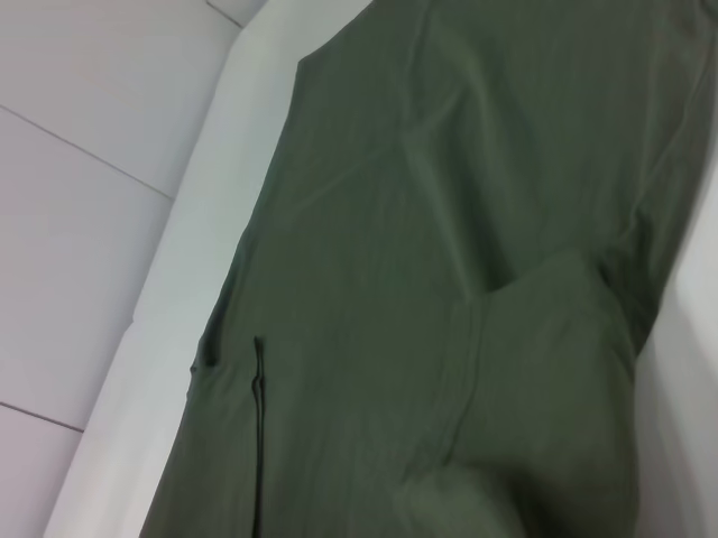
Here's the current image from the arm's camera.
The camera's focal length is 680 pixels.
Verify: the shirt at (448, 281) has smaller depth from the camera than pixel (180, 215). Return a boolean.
true
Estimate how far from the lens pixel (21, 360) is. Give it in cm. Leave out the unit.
89.9
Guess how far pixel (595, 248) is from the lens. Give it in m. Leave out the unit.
0.315
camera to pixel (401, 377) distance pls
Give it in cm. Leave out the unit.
39.8
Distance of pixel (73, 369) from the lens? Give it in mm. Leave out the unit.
936
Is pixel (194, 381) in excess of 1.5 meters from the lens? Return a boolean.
false
